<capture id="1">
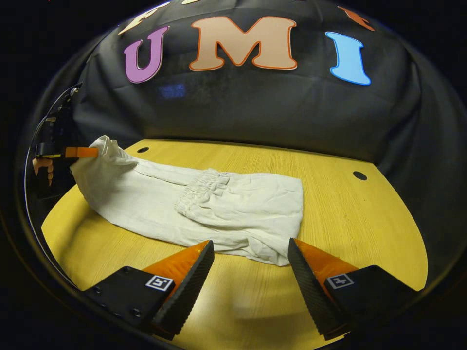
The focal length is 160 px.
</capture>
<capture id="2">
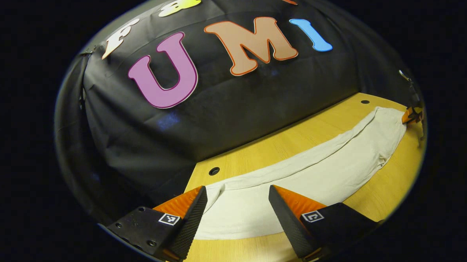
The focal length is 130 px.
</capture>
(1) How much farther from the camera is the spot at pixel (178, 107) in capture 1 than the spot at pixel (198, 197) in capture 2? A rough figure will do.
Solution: 44 cm
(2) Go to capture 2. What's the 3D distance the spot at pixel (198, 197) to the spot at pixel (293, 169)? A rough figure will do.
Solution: 28 cm
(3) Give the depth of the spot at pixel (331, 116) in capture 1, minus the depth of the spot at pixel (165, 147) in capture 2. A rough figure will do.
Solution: -10 cm
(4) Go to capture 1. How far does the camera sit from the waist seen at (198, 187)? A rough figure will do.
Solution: 31 cm
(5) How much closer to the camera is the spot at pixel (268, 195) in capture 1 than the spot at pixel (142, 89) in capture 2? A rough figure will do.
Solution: 9 cm
